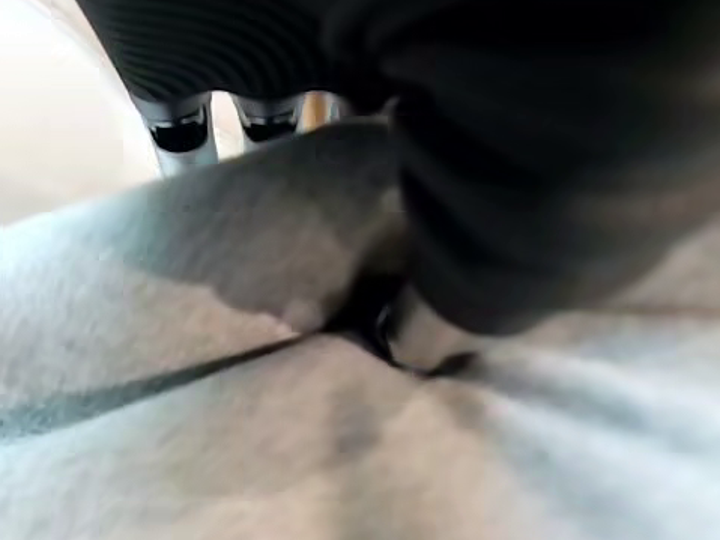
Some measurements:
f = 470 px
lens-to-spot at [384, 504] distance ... 8.4 cm
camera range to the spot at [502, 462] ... 9.1 cm
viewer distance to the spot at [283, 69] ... 8.0 cm
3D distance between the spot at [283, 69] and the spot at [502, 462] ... 8.2 cm
